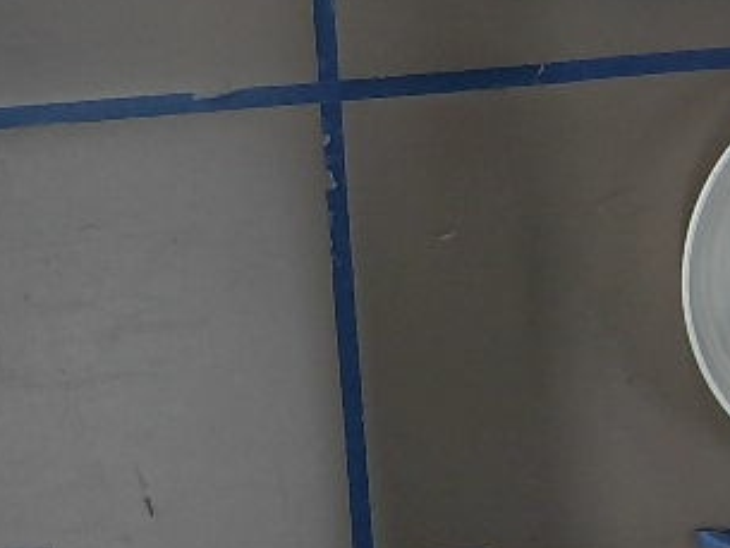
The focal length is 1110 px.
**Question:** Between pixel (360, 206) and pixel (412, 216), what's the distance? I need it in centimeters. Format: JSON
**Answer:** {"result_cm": 2.6}

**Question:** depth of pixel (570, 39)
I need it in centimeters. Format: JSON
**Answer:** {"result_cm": 52.1}

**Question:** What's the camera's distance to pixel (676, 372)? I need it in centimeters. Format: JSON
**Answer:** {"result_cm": 55.5}

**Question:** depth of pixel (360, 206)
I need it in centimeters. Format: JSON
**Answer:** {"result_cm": 52.6}

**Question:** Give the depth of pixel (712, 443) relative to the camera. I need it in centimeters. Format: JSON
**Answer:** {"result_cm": 56.3}

